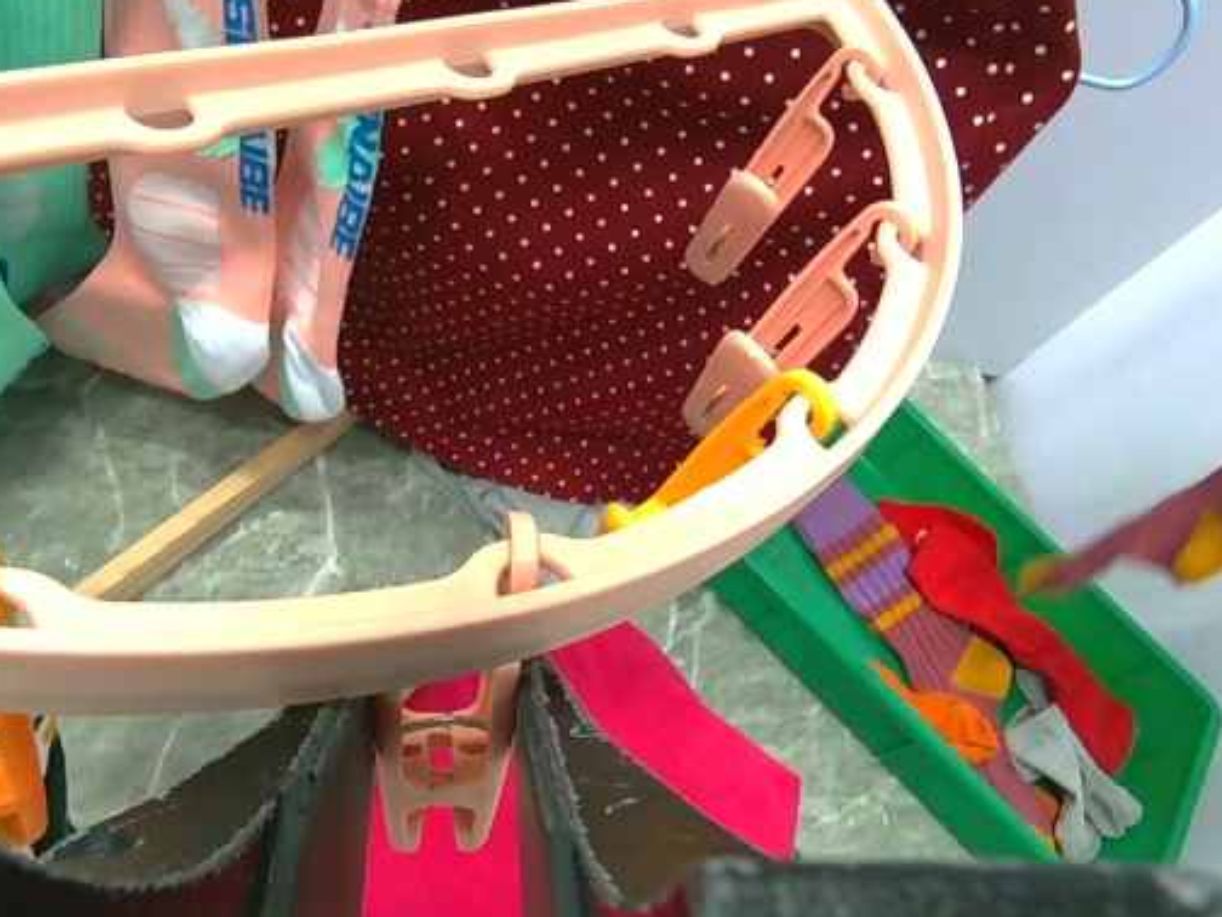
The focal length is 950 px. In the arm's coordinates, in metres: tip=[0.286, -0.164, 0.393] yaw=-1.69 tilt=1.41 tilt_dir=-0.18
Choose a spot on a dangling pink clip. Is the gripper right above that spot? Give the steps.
Dangling pink clip: at (442, 792)
Where the gripper would land: (451, 672)
Gap right in the picture ≈ 0.004 m
Gap up in the picture ≈ -0.015 m
Picture right, in the arm's axes = (cos(yaw), sin(yaw)) = (cos(-1.69), sin(-1.69)) = (-0.119, -0.993)
Picture up, in the arm's axes = (-sin(yaw), cos(yaw)) = (0.993, -0.119)
Move = gap right × picture right + gap up × picture up = 0.004 × (-0.119, -0.993) + (-0.015) × (0.993, -0.119) = (-0.015, -0.002) m
Target = tip + move = (0.286, -0.164) + (-0.015, -0.002) = (0.271, -0.166) m
Length of the move = √((-0.015)² + (-0.002)²) = 0.015 m
Lined up (within 0.02 m)? 0.015 < 0.02, so yes
